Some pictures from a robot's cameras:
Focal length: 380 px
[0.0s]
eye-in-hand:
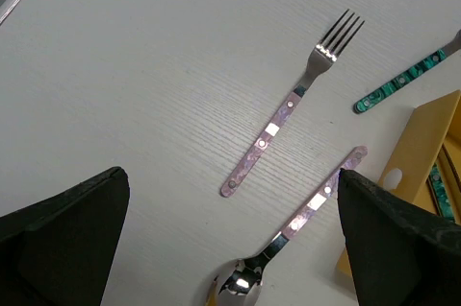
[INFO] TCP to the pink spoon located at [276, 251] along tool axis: 0.049 m
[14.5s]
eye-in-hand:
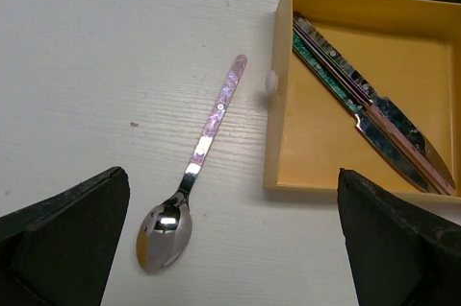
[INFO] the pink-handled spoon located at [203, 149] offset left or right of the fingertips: 0.033 m to the left
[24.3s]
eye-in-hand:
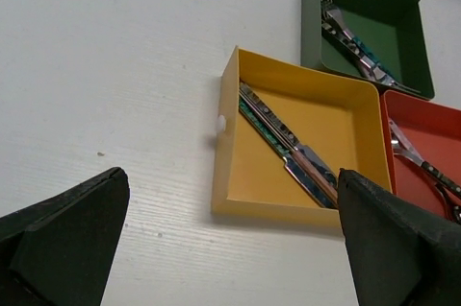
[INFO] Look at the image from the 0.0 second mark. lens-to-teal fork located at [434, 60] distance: 0.386 m
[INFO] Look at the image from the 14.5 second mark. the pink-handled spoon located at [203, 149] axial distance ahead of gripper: 0.126 m
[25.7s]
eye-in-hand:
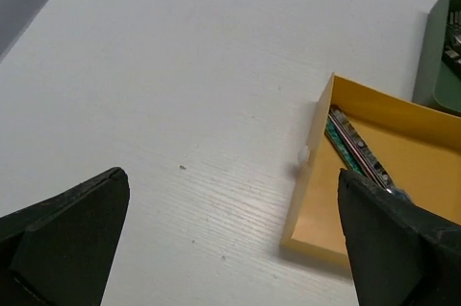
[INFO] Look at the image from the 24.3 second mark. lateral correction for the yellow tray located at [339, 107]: 0.135 m to the right
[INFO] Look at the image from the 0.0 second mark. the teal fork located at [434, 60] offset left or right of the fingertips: 0.199 m to the right
